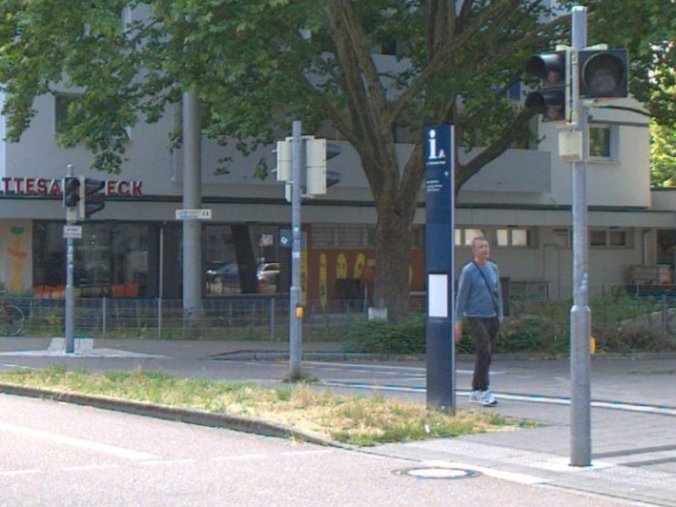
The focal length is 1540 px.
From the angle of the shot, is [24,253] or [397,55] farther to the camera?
[397,55]

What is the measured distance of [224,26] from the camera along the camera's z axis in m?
26.4

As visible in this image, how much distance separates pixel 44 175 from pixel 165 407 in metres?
28.3

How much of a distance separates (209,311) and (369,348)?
11.9 meters

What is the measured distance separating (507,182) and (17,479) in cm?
4322

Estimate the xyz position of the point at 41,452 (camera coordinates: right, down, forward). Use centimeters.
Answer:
(-258, 165, 1326)

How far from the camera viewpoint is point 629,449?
44.3 feet

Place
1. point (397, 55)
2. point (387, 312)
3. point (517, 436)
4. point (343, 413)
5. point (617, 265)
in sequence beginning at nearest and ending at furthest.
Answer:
point (517, 436)
point (343, 413)
point (387, 312)
point (397, 55)
point (617, 265)

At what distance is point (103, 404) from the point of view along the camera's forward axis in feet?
57.3

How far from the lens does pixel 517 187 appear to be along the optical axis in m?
54.1

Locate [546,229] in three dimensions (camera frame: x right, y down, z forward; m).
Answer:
(7.35, -0.82, 55.42)

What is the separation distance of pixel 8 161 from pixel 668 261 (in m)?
26.8

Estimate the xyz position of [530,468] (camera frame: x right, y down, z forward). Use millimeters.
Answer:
(1514, 1629, 12434)

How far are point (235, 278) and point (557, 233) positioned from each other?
12260 mm

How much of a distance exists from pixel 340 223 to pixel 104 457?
1483 inches

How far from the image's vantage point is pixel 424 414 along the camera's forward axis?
1567 centimetres

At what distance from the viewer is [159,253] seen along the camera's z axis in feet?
151

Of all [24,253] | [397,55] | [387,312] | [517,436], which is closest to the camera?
[517,436]

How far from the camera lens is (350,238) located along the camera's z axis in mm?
53837

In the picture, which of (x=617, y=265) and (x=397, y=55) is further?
(x=617, y=265)

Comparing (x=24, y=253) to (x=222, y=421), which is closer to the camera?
(x=222, y=421)

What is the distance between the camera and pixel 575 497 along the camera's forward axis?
11.2 m

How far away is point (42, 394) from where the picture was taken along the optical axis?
18702 millimetres
